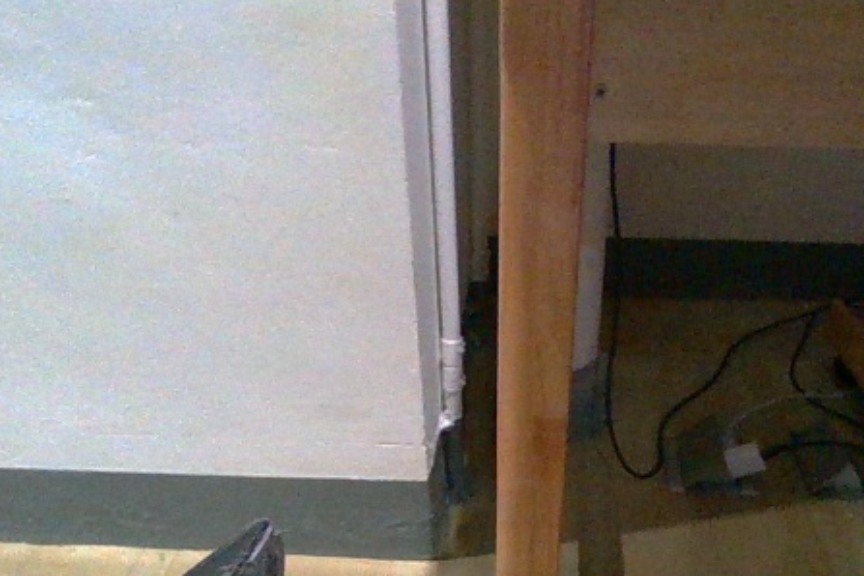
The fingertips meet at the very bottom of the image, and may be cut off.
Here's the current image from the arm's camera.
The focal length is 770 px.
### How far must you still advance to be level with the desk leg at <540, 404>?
28.5 cm

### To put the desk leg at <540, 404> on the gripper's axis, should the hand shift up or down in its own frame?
down

